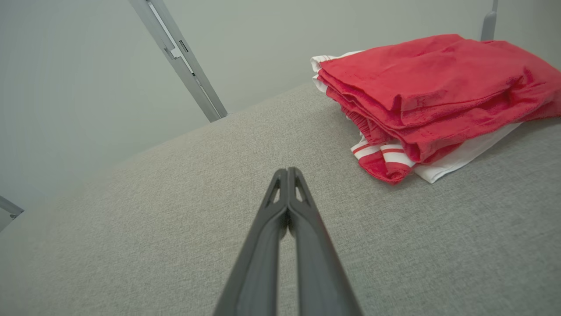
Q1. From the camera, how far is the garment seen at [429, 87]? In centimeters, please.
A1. 16.8 centimeters

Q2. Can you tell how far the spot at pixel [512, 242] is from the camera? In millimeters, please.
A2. 133 millimeters

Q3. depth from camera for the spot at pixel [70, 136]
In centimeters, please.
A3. 74.0 centimeters

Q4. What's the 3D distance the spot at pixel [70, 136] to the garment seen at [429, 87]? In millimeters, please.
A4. 1035 millimeters

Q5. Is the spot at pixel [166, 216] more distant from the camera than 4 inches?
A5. yes

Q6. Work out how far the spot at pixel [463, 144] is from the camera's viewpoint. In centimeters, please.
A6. 18.8 centimeters

